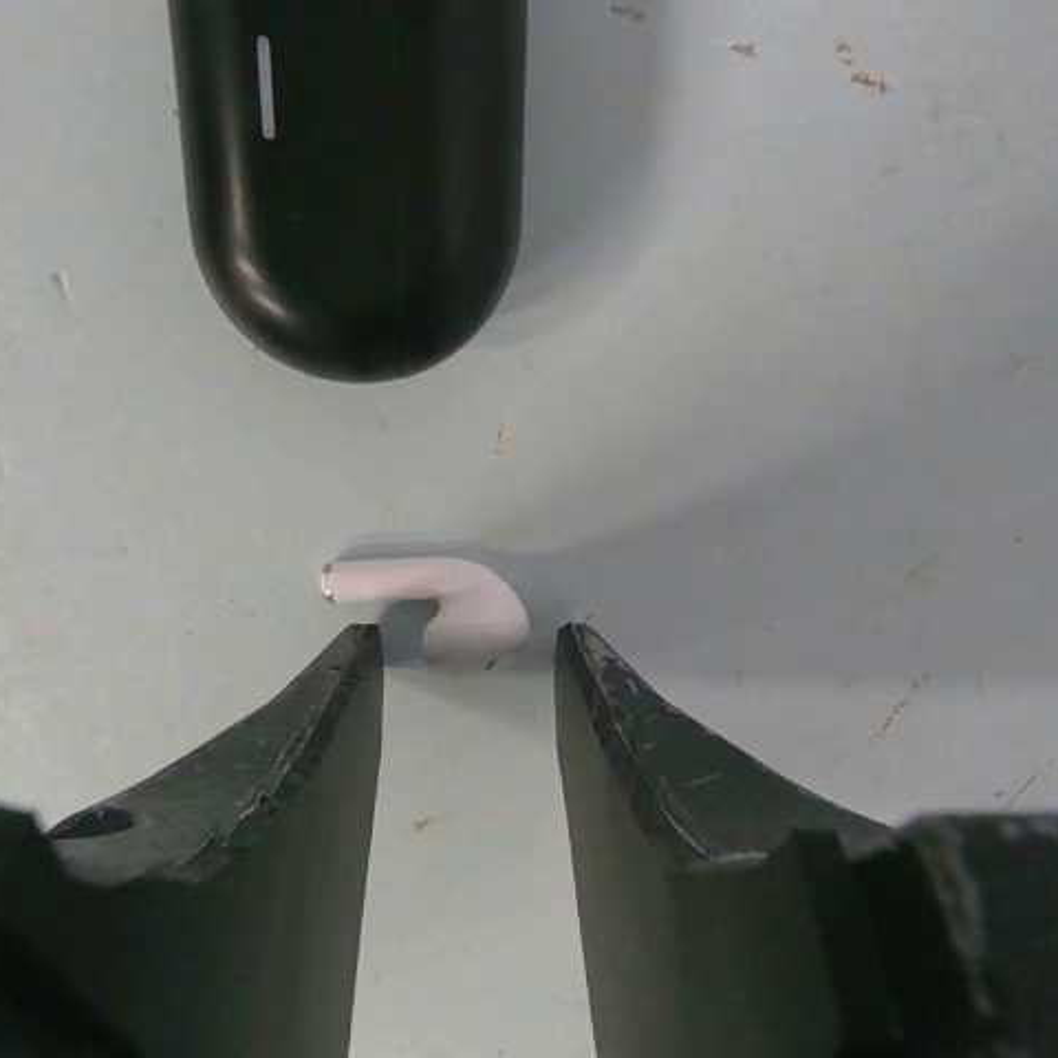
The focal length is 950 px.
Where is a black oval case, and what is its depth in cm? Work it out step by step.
Position in the image: (349, 98)
Edge pixels: (188, 190), (519, 190)
Size in the image = 519 - 188 = 331 px
Physical size ≈ 3.8 cm
Depth = focal length * physical size / size in the image = 950 * 3.8 / 331 = 10.9 cm
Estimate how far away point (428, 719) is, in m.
0.157
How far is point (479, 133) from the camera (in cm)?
10.4
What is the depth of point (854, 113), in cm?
11.9
